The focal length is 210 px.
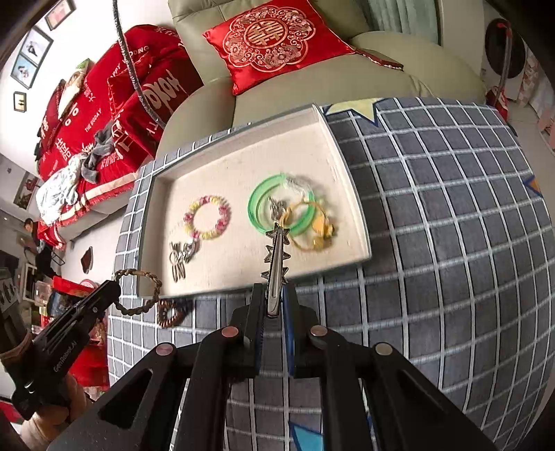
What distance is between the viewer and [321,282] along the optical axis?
0.200m

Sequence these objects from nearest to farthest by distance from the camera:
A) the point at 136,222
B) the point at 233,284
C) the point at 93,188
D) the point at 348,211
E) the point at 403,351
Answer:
the point at 403,351 → the point at 348,211 → the point at 233,284 → the point at 136,222 → the point at 93,188

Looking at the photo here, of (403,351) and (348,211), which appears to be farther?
(348,211)

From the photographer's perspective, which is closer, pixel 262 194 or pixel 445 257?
pixel 445 257

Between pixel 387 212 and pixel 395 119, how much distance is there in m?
0.146

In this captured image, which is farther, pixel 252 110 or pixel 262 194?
pixel 252 110

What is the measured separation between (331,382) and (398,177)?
22.4 cm

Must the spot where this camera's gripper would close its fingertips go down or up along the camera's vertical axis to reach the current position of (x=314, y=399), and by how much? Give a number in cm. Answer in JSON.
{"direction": "down", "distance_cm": 12.3}

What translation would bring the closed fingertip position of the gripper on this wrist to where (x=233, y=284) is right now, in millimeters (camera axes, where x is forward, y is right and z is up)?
(103, -44, -16)

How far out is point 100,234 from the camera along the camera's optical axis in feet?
5.003

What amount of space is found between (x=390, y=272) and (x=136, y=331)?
370 millimetres

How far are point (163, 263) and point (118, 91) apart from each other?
898mm

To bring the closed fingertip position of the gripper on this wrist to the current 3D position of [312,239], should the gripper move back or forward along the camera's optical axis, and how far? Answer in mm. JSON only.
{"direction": "forward", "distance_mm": 85}

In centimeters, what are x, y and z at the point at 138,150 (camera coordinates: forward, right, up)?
(70.1, -55.0, 35.4)

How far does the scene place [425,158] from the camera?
0.193m

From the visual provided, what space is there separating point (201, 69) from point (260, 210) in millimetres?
885

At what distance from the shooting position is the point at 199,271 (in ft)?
0.836

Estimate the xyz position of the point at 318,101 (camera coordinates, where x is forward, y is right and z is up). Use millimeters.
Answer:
(406, 105, 308)

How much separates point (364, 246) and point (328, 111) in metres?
0.215

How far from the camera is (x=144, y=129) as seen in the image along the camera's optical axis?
634 mm

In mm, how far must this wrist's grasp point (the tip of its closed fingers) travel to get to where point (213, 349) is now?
68

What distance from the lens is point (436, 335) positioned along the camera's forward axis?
0.453 feet

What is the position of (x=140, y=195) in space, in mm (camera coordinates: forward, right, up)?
(386, -278, 89)

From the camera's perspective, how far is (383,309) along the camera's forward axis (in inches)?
6.65

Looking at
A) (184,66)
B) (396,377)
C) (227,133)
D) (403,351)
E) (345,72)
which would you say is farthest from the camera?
(184,66)

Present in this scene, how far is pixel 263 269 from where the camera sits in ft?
0.734

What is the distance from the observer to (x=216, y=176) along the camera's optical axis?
30.0 cm
